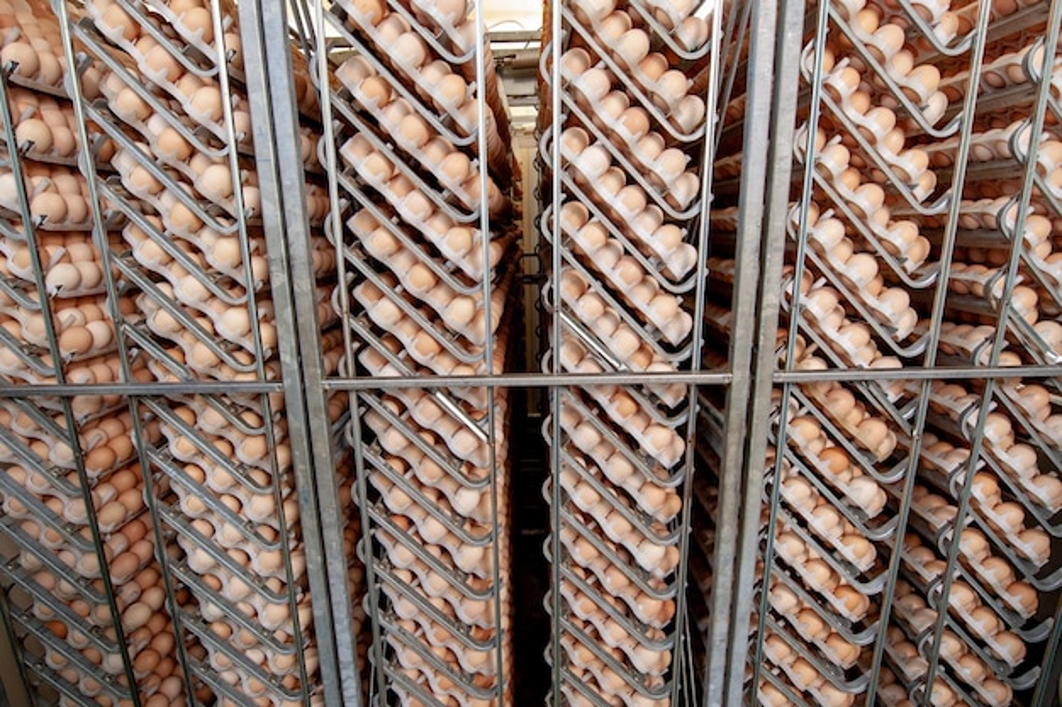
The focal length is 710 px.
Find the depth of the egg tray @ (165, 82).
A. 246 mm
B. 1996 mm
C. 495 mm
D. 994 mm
D. 994 mm
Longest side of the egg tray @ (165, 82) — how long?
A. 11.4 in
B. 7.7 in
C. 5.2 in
A. 11.4 in
